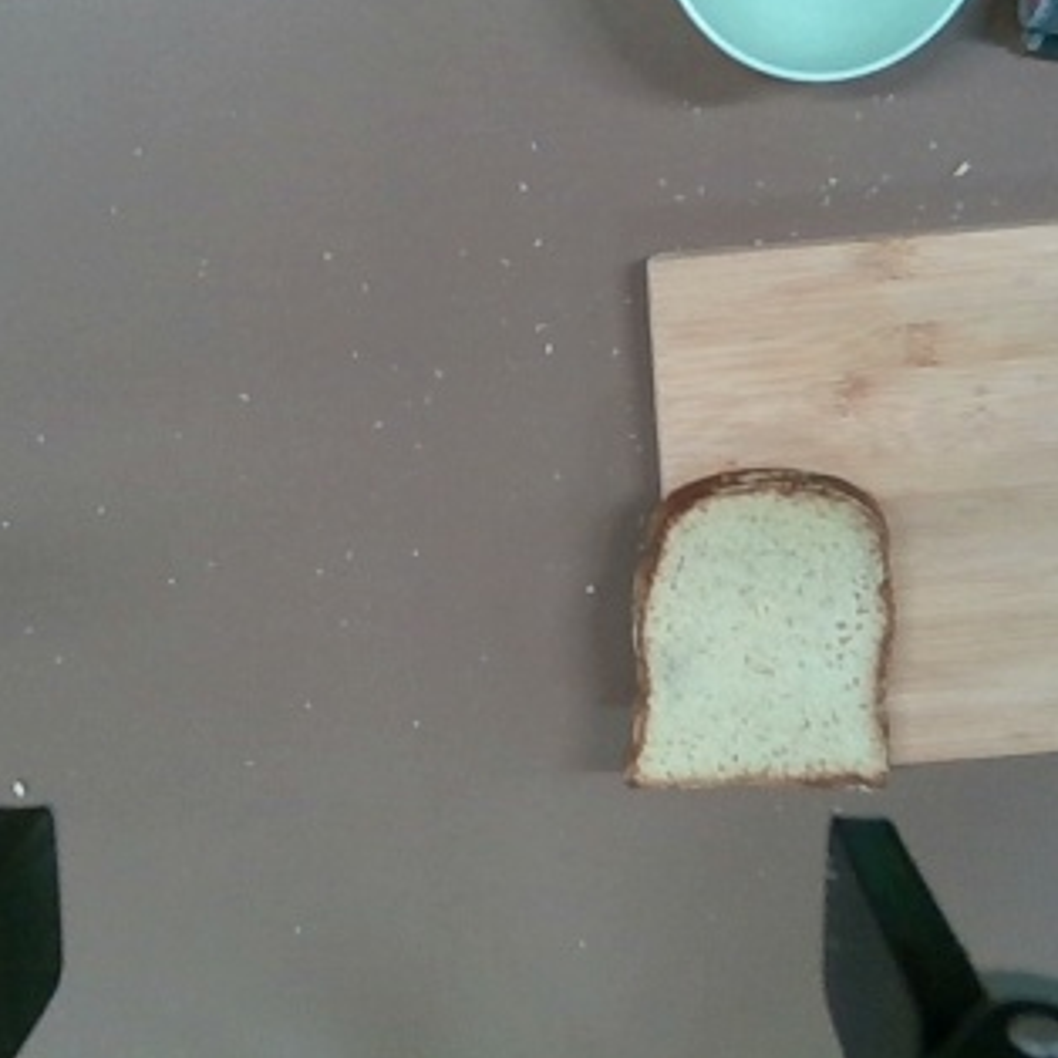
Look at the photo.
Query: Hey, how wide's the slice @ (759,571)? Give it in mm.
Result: Roughly 107 millimetres.
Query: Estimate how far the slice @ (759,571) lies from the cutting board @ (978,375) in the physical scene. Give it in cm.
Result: Roughly 12.2 centimetres.
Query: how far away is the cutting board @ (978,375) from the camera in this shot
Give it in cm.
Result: Roughly 54.0 centimetres.
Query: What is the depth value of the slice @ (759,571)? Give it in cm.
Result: Roughly 54.3 centimetres.
